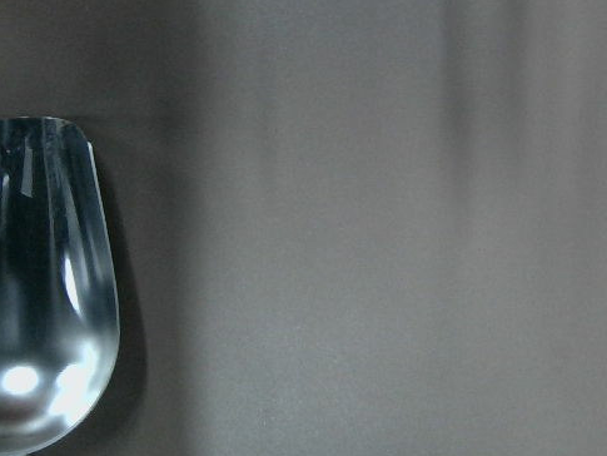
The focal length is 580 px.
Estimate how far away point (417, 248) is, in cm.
29.2
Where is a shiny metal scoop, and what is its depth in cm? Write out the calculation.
Position in the image: (25, 291)
Edges: (38, 118), (38, 450)
Size in the image = 450 − 118 = 332 px
Real size ≈ 14.9 cm
Distance from the camera = focal length × real size ÷ size in the image = 580 × 14.9 ÷ 332 = 26.0 cm
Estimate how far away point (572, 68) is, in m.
0.290
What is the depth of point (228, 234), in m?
0.284
